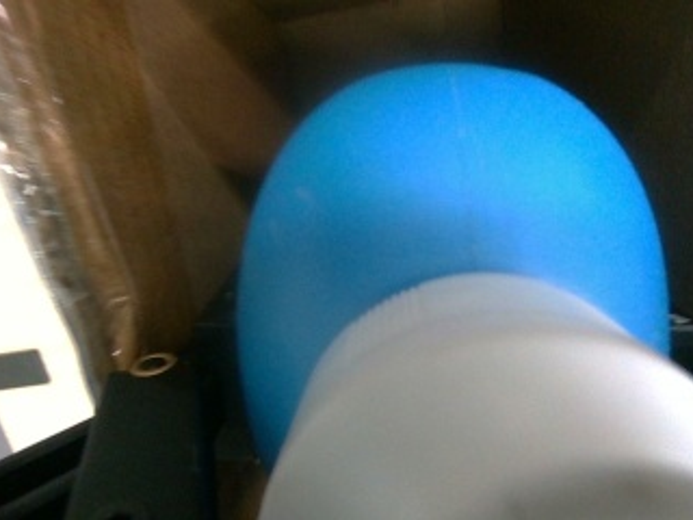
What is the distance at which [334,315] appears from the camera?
0.08 metres

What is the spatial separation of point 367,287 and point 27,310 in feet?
0.84

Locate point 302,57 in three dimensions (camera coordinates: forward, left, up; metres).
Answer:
(0.201, 0.019, 0.086)

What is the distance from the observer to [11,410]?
286 millimetres

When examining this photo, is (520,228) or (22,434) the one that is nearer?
(520,228)

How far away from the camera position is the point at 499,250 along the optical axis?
0.257ft

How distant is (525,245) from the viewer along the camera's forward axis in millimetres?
79

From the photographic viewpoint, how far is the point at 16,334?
0.885 feet

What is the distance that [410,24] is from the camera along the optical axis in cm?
19.6

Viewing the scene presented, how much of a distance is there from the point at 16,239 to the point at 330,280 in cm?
23.9

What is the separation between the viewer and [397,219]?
80 millimetres

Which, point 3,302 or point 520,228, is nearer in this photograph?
point 520,228

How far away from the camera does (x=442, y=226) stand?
0.258 feet

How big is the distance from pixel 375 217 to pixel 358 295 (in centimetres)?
1.4

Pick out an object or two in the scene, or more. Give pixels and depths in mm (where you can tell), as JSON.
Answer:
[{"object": "blue bottle", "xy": [449, 206], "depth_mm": 79}, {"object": "white ribbed cap", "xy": [525, 412]}]

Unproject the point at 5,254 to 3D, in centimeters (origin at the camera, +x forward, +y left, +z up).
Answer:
(25.6, 17.7, 0.3)

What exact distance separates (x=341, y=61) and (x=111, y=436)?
173 millimetres

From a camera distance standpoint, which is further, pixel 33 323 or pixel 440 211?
pixel 33 323
